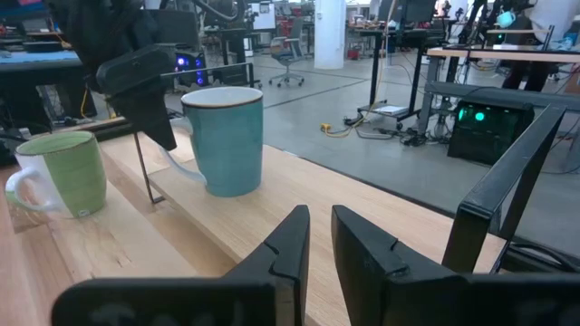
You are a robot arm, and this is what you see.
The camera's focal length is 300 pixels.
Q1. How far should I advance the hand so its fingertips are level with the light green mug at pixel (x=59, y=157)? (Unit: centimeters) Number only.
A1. 23.7

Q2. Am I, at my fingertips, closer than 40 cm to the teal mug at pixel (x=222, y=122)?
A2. yes

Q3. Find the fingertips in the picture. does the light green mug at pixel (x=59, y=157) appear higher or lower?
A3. higher

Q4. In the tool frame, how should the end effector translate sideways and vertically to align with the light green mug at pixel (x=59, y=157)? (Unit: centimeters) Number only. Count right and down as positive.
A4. [-29.1, 6.1]

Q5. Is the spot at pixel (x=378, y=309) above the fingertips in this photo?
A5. no

